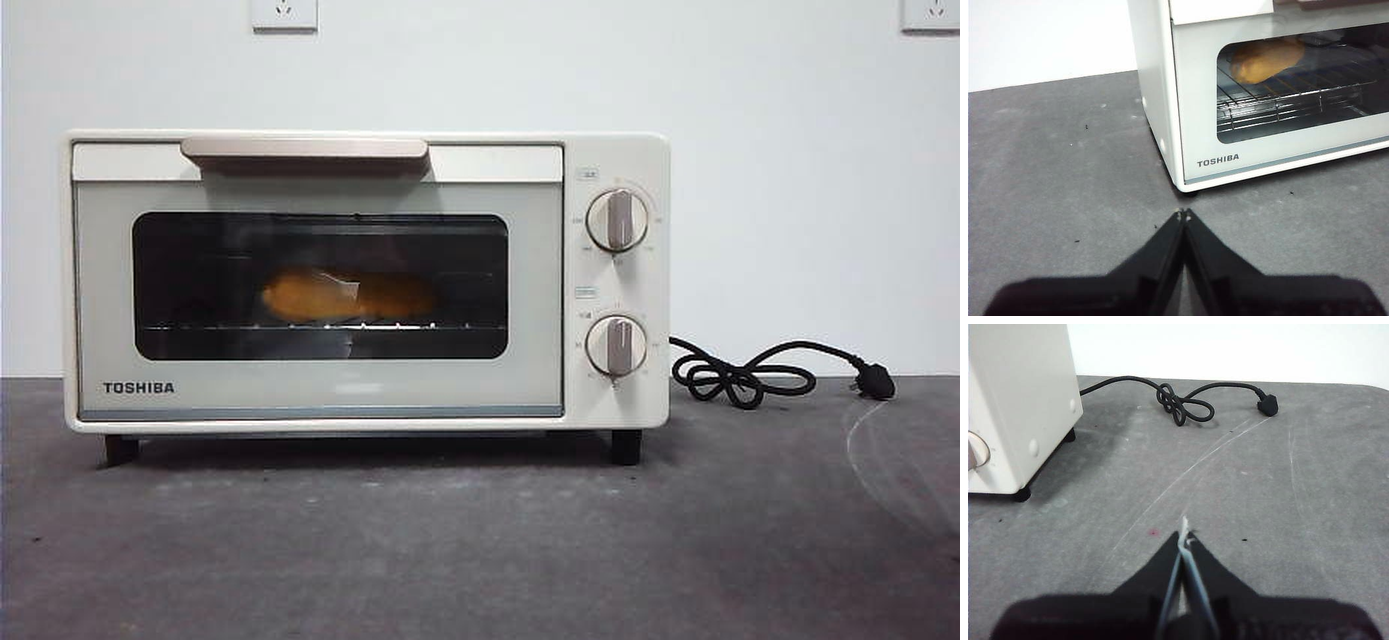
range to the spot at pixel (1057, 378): 35 cm
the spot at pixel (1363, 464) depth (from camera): 40 cm
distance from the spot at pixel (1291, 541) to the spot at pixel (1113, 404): 42 cm
